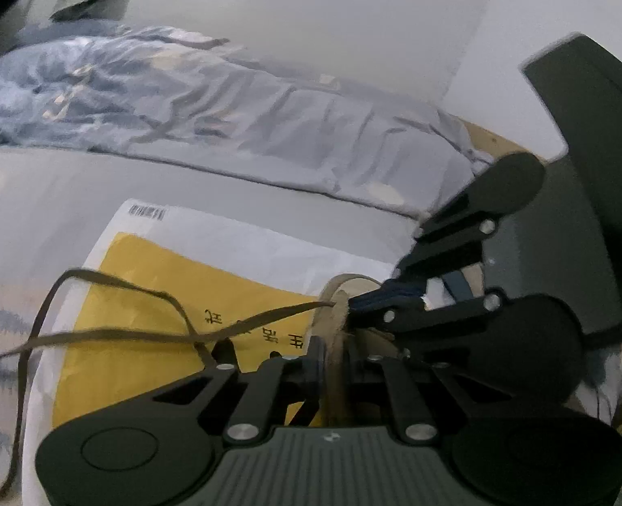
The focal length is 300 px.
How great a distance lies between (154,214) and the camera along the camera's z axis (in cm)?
25.6

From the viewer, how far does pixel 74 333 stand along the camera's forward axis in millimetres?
129

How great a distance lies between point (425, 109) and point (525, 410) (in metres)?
1.341

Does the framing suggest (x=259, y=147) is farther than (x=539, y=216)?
Yes

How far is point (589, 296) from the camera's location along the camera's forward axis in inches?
2.82

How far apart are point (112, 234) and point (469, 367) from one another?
258mm

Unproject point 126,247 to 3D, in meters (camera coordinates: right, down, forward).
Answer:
(-0.146, -0.006, 0.207)

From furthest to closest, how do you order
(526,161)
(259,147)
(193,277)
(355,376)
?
(259,147) → (193,277) → (526,161) → (355,376)

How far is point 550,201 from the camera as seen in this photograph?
0.100 m

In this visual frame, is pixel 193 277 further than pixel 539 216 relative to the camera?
Yes

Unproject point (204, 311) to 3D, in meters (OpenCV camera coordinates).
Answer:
(-0.079, 0.042, 0.212)

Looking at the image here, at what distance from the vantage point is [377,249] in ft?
1.592

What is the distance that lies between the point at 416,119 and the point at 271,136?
636mm

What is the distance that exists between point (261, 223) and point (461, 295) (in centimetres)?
31.2

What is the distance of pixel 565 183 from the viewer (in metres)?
0.094

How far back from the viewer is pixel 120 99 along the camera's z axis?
0.506 m

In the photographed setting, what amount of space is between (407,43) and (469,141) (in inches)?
23.20

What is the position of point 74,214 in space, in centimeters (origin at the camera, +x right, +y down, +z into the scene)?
(-25.0, -4.5, 24.6)

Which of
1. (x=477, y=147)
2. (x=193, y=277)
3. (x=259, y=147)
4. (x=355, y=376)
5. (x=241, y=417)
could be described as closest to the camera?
(x=241, y=417)

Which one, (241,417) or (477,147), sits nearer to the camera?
(241,417)

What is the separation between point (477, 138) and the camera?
113.4 cm

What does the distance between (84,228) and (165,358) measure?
0.585ft

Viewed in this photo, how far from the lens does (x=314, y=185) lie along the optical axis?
0.603 metres
